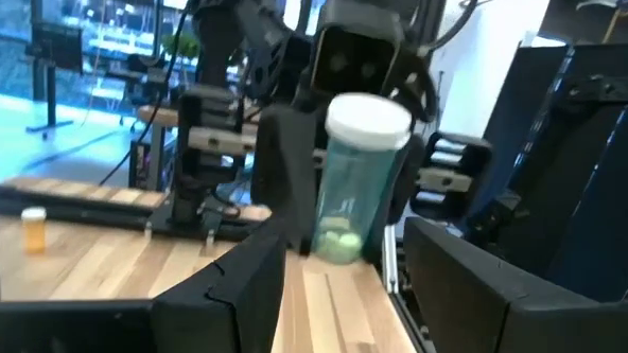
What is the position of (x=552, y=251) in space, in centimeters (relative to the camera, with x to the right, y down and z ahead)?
(174.9, 55.3, 250.7)

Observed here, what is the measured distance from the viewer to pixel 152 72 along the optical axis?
3.552 metres

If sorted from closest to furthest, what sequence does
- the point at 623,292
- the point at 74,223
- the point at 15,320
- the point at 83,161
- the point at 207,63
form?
the point at 15,320, the point at 207,63, the point at 74,223, the point at 623,292, the point at 83,161

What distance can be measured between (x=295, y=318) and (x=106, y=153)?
356.3 cm

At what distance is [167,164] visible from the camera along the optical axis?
6.642 feet

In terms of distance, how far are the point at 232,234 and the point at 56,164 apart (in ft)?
9.807

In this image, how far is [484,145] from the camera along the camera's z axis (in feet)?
0.676

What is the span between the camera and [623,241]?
2035mm

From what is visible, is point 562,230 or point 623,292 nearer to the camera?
point 623,292

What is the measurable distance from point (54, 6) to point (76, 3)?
0.218m

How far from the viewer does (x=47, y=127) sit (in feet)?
11.853

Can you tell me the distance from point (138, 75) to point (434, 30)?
3733 mm

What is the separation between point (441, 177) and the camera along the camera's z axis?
207 millimetres

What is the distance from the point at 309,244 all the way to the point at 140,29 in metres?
4.070

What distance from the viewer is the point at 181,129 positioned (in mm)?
193

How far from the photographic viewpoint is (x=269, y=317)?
0.274ft

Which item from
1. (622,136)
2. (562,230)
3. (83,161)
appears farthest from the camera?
(83,161)

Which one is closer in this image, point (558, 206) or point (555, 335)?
point (555, 335)

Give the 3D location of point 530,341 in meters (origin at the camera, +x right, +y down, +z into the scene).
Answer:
(0.033, 0.026, 0.053)

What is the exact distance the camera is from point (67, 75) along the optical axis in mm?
3563

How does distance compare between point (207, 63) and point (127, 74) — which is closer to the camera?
point (207, 63)

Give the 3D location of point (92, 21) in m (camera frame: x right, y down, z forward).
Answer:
(-2.235, -1.565, 3.421)

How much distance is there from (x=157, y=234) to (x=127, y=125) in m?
3.697
